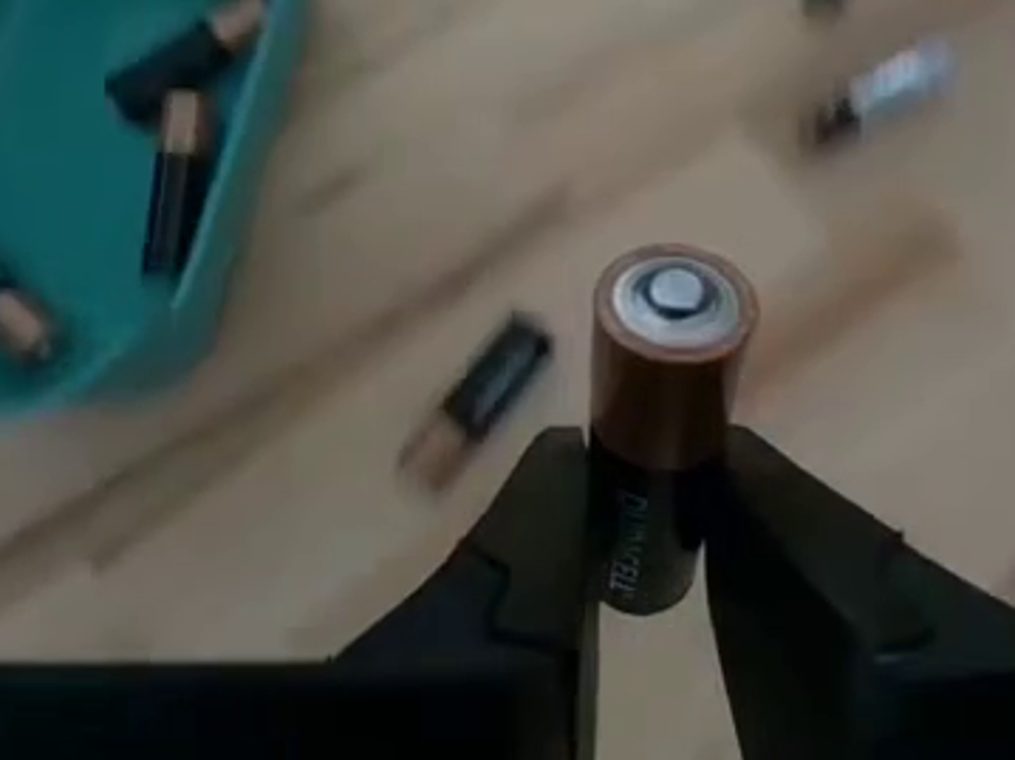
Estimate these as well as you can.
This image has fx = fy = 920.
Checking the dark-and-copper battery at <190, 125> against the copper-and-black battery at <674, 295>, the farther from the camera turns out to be the dark-and-copper battery.
